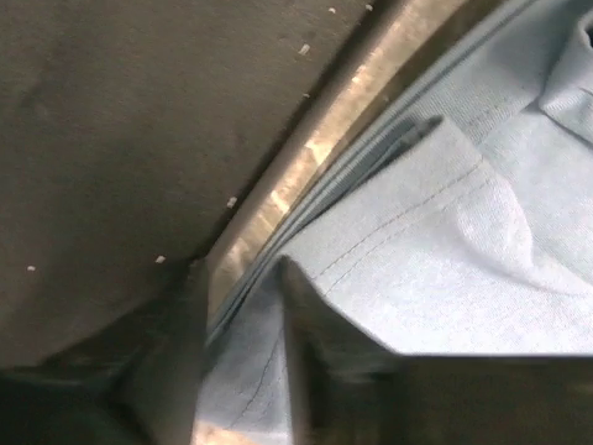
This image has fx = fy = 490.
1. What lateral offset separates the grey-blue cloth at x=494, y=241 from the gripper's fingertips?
7.6 centimetres to the right
